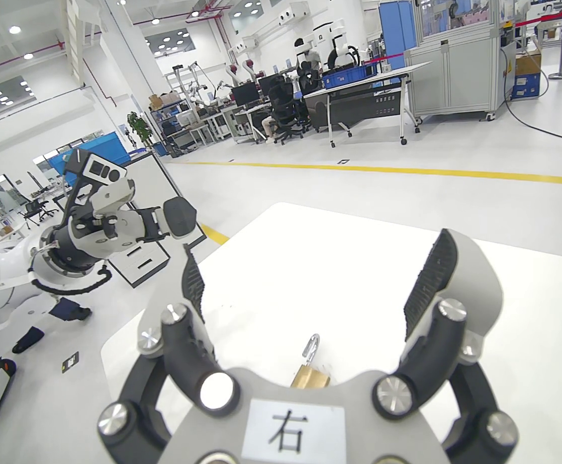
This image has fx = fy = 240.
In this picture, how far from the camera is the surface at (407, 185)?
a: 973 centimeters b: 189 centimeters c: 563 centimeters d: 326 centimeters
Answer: b: 189 centimeters
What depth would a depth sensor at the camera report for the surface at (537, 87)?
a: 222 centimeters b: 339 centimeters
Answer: a: 222 centimeters
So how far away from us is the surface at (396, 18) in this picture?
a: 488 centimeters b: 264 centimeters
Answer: a: 488 centimeters
